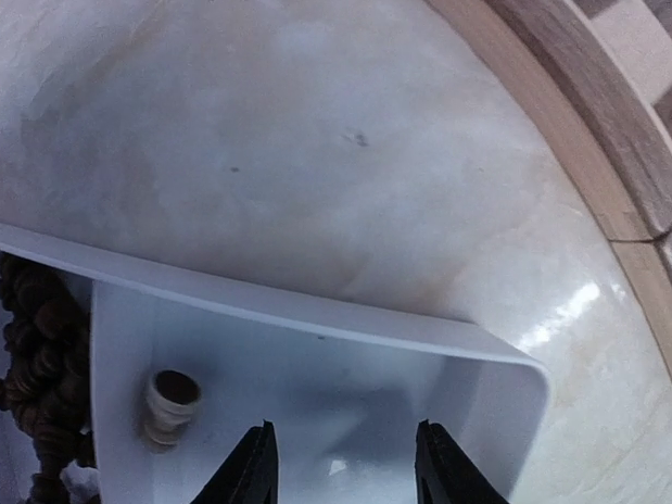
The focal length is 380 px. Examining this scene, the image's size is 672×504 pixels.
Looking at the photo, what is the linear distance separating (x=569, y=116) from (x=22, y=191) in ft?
0.60

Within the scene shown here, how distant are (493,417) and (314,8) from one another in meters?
0.13

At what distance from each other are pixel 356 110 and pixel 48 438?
14.2 cm

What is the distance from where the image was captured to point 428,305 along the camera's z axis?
0.11 meters

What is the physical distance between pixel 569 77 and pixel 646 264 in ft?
0.20

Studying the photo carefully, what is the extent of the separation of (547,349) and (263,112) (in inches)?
4.46

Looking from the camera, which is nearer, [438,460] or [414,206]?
[438,460]

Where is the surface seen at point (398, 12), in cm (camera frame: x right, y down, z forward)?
(1.9, -7.5, 10.3)

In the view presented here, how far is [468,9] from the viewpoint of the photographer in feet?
0.29

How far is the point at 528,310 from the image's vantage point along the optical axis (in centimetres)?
10.5

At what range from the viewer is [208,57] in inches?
4.16

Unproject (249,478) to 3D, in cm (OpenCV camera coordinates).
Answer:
(-1.9, 4.8, 7.1)

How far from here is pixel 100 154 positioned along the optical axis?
0.11 meters

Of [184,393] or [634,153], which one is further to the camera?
[184,393]

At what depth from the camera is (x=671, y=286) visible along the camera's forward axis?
8.1cm

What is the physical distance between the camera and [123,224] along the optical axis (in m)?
0.11

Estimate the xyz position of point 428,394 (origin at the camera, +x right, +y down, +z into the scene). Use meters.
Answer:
(0.027, 0.042, 0.105)

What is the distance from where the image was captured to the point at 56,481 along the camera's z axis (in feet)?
0.27

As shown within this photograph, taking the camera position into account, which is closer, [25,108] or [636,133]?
[636,133]

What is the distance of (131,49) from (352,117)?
0.08m

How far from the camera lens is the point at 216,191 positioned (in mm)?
107
